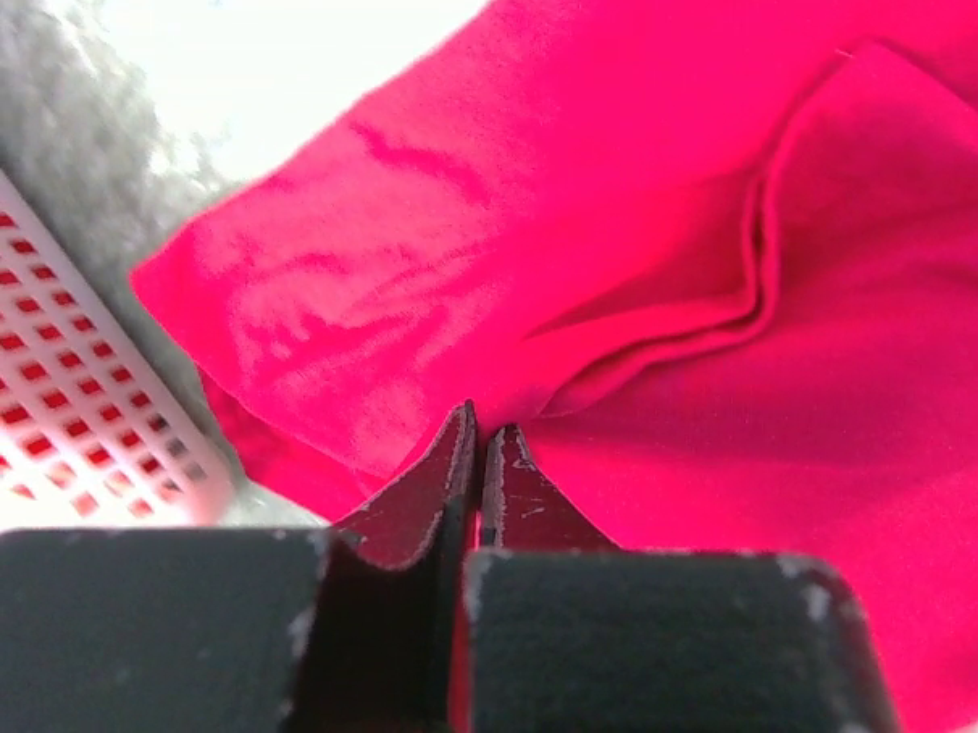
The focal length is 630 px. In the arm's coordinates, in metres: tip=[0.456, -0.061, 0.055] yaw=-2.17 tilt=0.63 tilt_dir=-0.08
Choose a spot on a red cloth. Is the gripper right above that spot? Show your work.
Red cloth: pixel (704, 233)
Spot straight below the gripper: (523, 386)
Gap right in the image: about 0.042 m
Gap up in the image: about 0.041 m
Image right, in the arm's axes = (cos(yaw), sin(yaw)) = (cos(-2.17), sin(-2.17)) = (-0.564, -0.826)
Image up, in the arm's axes = (-sin(yaw), cos(yaw)) = (0.826, -0.564)
Move = gap right * image right + gap up * image up = 0.042 * (-0.564, -0.826) + 0.041 * (0.826, -0.564) = (0.010, -0.058) m
Target = tip + move = (0.456, -0.061) + (0.010, -0.058) = (0.466, -0.119) m
Distance to move = sqrt(0.010^2 + (-0.058)^2) = 0.059 m
Lined up (within 0.02 m)? 0.059 >= 0.02, so no
